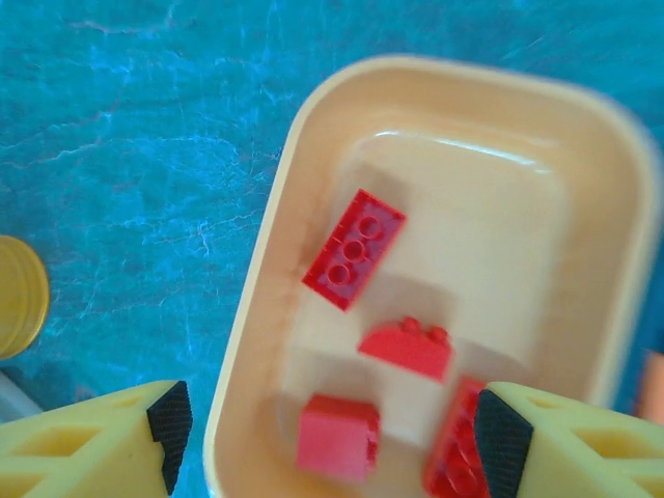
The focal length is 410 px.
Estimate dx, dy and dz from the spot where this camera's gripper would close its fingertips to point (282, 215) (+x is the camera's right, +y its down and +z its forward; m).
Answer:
(-0.023, -0.052, 0.111)

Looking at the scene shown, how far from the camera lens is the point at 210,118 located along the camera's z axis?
0.907 feet

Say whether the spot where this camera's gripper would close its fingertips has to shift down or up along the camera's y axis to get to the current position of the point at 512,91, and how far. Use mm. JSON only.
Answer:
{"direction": "up", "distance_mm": 108}

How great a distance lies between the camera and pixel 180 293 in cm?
27.5

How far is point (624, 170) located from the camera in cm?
18.8

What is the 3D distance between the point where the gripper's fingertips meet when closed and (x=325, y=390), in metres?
0.165

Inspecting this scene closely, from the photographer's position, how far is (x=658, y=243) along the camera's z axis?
0.724ft

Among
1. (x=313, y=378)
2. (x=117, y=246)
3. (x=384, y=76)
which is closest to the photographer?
(x=384, y=76)

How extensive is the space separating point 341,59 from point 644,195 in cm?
18.3

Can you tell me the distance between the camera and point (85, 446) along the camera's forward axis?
6.2cm

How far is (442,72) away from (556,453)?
0.171 m

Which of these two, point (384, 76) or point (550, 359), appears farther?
point (550, 359)

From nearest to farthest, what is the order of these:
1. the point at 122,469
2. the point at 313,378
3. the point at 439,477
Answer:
the point at 122,469
the point at 439,477
the point at 313,378

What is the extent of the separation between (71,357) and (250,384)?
0.515 ft

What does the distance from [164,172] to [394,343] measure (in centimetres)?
19.2

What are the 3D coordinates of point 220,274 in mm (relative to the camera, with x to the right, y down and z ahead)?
(-70, 16, 270)

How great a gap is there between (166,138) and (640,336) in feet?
1.034

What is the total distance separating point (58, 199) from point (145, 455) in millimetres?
286

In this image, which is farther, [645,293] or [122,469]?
[645,293]

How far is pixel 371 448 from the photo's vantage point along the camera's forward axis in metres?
0.220

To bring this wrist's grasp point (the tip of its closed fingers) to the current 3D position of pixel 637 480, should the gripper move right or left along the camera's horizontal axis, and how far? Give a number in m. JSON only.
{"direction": "right", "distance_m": 0.042}

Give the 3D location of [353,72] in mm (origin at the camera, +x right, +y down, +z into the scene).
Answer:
(13, -85, 194)

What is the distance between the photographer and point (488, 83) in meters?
0.188

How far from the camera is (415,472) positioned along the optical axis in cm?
23.7

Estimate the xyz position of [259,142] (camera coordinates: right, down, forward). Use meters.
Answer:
(-0.044, -0.071, 0.269)

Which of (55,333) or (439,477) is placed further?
(55,333)

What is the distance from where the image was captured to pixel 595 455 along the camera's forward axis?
60 millimetres
